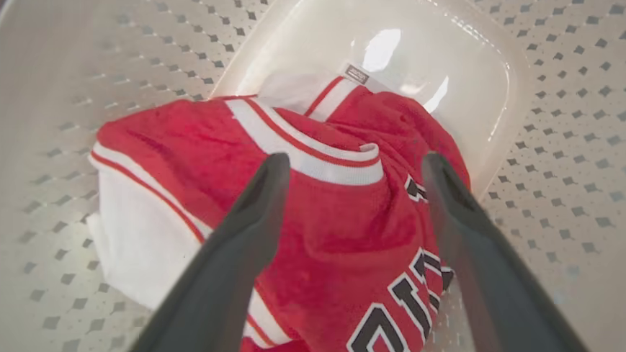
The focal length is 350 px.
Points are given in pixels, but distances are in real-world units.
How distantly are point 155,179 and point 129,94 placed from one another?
5.6 cm

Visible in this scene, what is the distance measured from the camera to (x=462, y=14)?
0.702 feet

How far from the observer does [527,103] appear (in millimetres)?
190

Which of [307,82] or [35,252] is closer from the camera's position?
[35,252]

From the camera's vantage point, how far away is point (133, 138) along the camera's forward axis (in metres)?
0.18

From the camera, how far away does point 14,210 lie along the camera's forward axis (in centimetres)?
17.2

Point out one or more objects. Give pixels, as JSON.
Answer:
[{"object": "jersey", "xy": [333, 214]}]

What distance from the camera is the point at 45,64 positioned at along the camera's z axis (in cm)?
15.3

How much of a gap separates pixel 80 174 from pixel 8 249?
0.04 metres

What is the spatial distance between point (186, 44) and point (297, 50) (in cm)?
6.8

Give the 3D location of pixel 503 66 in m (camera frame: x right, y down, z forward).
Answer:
(0.127, -0.073, 0.213)

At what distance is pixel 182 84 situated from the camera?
22.4cm

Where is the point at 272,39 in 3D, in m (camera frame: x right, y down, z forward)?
(-0.027, -0.092, 0.235)

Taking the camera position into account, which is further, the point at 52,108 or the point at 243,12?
the point at 243,12

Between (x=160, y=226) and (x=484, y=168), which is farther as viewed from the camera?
(x=484, y=168)

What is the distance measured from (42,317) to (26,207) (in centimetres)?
4.9

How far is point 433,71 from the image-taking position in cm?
22.6

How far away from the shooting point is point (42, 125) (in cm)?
16.7
